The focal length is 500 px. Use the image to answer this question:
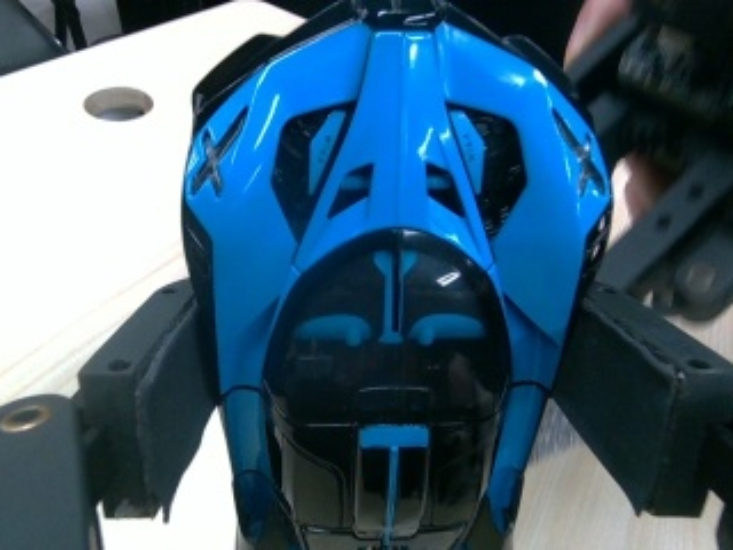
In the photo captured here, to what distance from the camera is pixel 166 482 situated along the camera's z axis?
0.07m

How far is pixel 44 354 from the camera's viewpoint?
0.737 feet

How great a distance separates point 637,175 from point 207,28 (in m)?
0.44

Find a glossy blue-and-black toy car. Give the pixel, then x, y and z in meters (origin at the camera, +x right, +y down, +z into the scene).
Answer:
(395, 264), at (0.004, -0.001, 0.071)

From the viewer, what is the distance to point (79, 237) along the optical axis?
0.28 meters

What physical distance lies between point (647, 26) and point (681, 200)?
6.0cm

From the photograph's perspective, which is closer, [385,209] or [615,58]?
[385,209]

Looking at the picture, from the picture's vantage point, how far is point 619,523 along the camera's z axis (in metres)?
0.23

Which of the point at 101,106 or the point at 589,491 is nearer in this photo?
the point at 589,491

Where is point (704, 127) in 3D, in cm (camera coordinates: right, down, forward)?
(9.3, -4.1, 14.2)

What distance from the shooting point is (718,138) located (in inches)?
5.56

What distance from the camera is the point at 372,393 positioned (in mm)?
78

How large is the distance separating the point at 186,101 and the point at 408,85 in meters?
0.37

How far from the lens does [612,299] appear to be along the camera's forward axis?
8.2 cm

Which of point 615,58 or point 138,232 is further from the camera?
point 138,232

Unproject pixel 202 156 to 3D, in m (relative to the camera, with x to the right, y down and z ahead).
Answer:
(-0.024, -0.017, 0.070)

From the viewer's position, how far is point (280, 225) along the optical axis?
0.235ft

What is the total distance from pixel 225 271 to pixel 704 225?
4.87 inches
